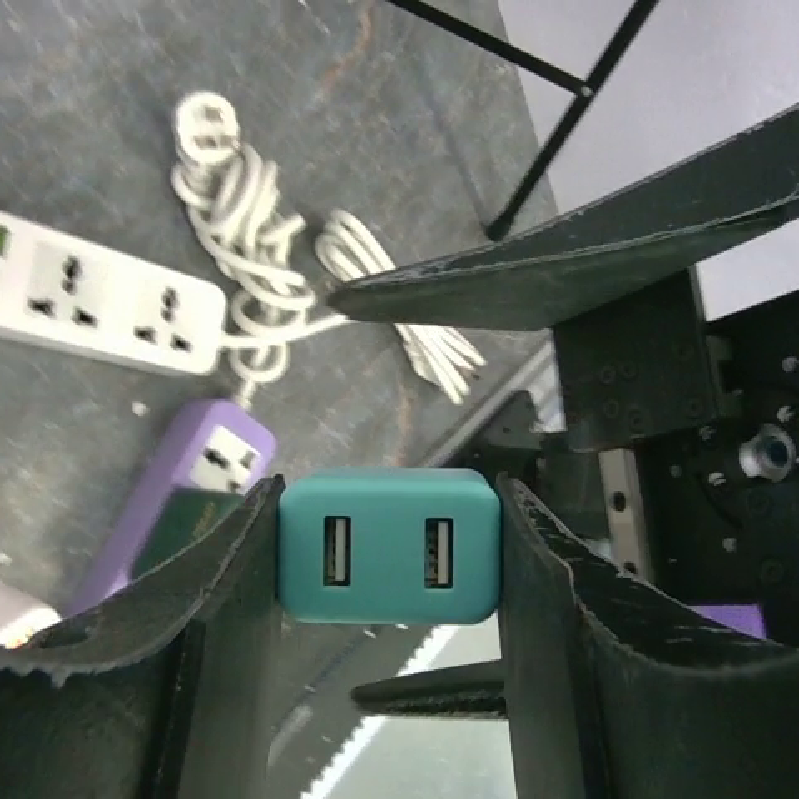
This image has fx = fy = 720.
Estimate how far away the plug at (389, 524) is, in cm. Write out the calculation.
Real size: about 2.7 cm
Opposite edges: (389, 470), (389, 623)
Size in the image = 623 - 470 = 153 px
Depth = focal length * real size / size in the image = 720 * 2.7 / 153 = 12.7 cm
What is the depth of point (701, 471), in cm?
18.8
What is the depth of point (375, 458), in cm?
52.0
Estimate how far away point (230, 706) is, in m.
0.092
